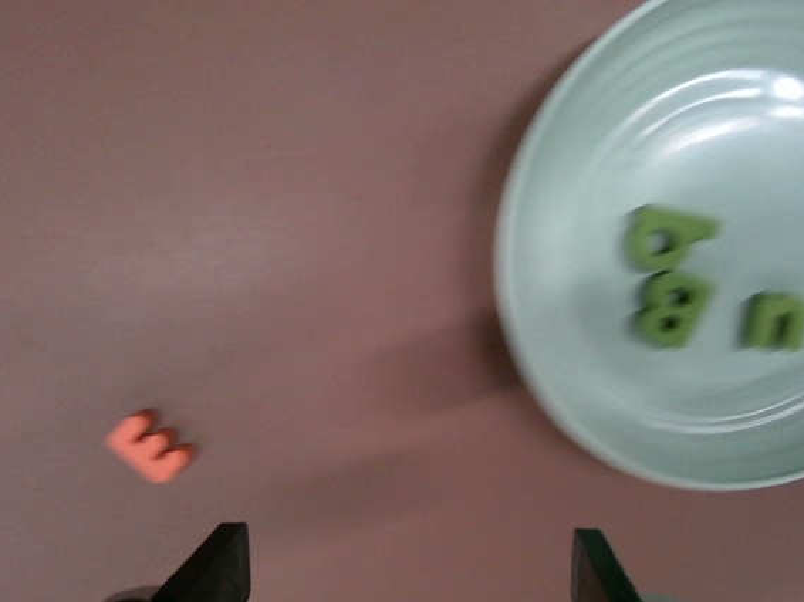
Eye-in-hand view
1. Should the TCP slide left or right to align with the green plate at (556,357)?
right
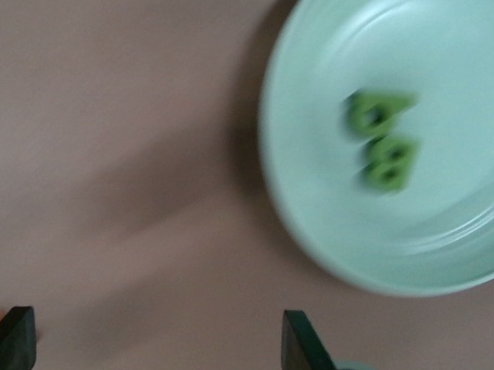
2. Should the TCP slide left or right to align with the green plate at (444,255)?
right
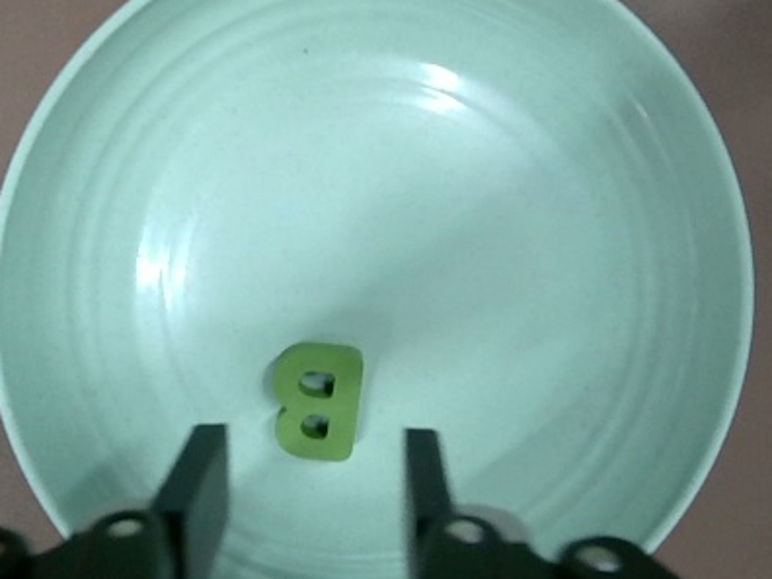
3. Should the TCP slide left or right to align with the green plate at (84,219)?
left
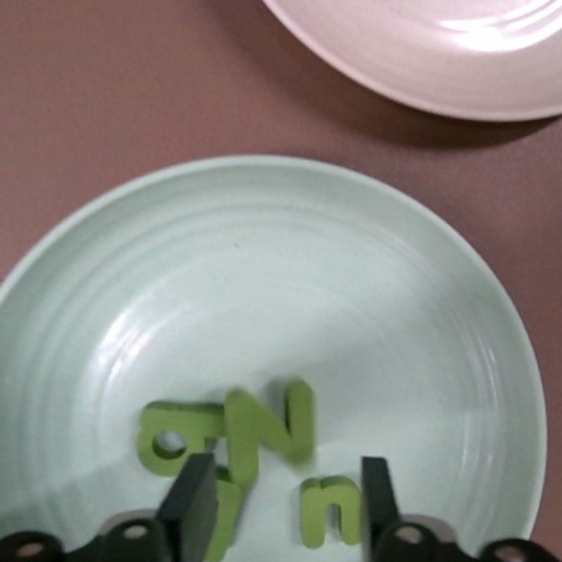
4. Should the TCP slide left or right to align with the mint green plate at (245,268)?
left
